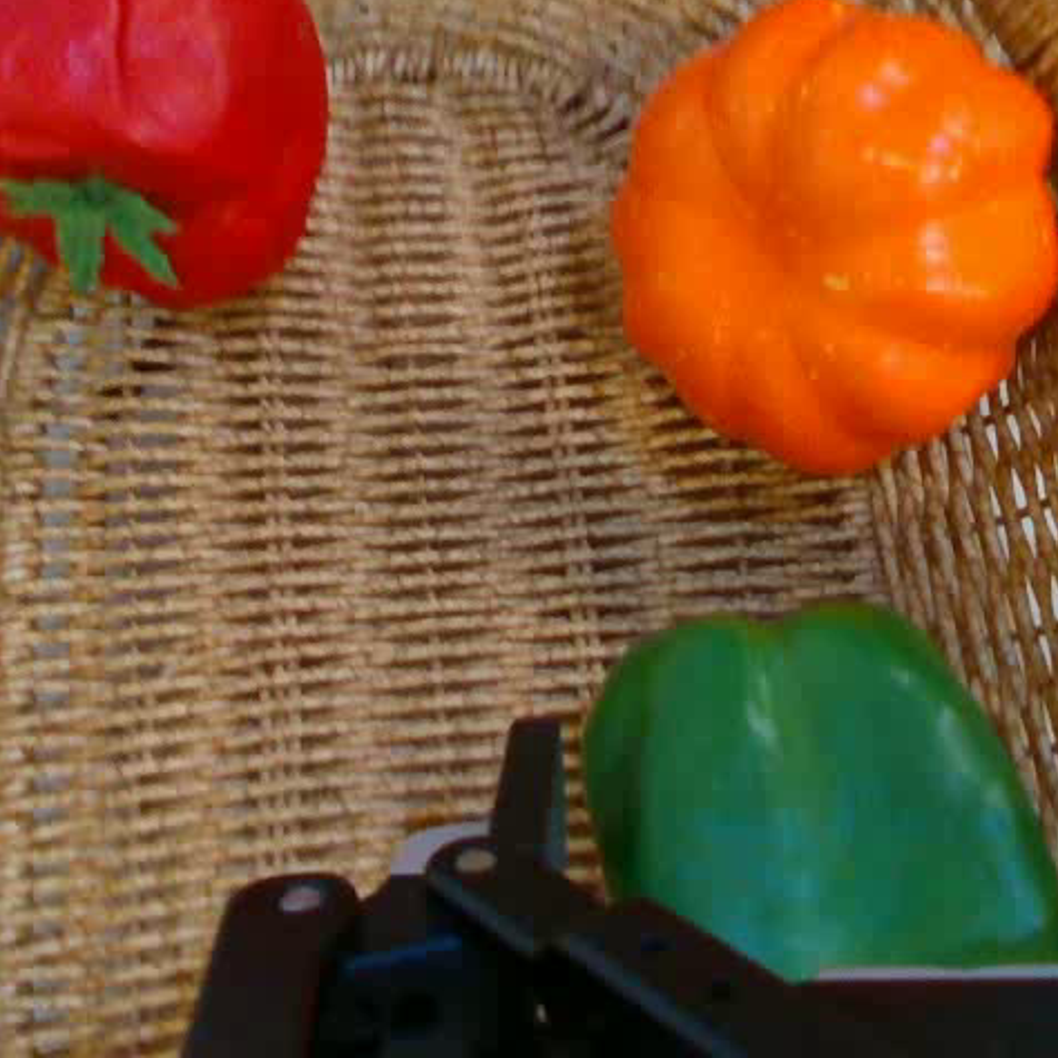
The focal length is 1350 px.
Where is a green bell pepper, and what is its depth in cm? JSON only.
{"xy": [800, 784], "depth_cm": 19.1}
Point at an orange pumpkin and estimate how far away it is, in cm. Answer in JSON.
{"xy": [840, 253], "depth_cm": 22.2}
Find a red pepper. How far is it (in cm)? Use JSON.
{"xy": [137, 130], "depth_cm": 22.9}
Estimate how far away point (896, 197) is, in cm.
21.7
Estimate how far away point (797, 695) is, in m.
0.198
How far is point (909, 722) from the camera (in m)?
0.196
